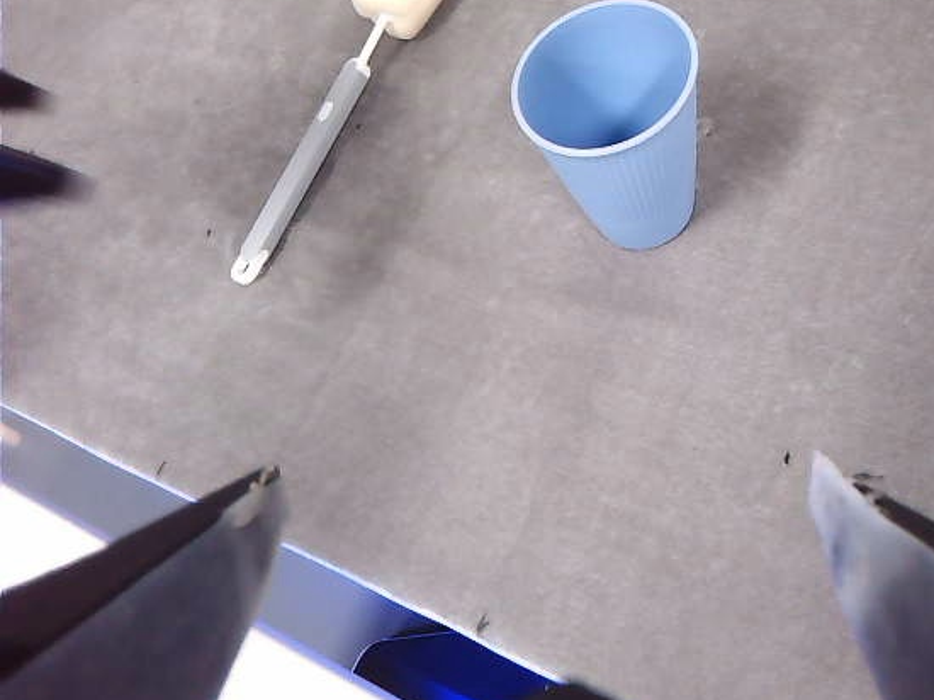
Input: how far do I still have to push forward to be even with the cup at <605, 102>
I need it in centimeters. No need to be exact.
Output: 29
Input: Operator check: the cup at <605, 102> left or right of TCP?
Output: right
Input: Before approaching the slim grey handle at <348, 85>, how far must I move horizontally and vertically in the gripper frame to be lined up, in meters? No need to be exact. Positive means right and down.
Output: [-0.13, -0.05]
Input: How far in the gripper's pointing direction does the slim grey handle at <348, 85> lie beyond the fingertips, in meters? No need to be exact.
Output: 0.41
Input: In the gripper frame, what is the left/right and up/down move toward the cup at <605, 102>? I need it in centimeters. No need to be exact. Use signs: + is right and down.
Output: [3, -4]
